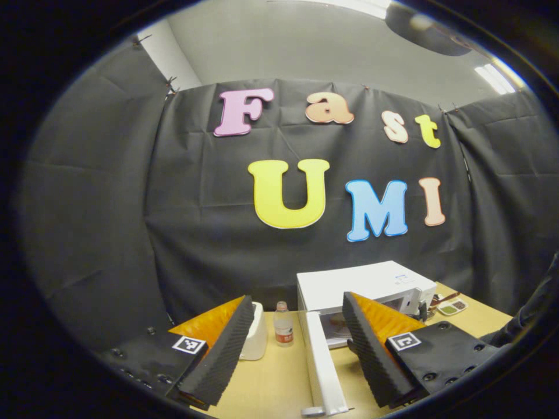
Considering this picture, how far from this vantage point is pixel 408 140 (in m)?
0.827

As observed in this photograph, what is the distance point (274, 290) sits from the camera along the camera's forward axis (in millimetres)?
775

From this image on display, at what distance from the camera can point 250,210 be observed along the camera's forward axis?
786 mm

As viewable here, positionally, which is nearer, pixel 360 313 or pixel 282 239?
pixel 360 313

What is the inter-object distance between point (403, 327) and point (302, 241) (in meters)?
0.729

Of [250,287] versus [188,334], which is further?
[250,287]

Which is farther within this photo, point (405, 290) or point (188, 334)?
point (405, 290)

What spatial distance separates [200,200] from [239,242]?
10.70 inches

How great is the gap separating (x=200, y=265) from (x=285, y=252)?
396mm

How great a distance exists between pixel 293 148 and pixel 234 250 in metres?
0.581

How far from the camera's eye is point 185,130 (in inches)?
31.02

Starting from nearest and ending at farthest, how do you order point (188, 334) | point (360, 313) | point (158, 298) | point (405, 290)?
point (188, 334) < point (360, 313) < point (405, 290) < point (158, 298)

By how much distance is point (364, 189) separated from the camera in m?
0.810

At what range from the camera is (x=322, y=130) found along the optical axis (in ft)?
2.677

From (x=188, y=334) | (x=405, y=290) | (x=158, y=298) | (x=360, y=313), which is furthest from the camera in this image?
(x=158, y=298)

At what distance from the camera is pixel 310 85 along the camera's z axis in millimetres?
831

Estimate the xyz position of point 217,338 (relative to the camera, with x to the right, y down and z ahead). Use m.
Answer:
(-0.039, 0.085, 0.079)

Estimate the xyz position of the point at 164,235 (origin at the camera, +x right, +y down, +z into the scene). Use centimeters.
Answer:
(-54.1, 13.2, 74.5)

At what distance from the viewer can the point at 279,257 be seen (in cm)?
78.3

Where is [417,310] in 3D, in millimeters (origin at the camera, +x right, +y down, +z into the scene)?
(445, 379, 395)

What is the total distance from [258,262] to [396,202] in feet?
2.451

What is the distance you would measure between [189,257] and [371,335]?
2.778 ft

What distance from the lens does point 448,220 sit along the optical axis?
2.594 ft
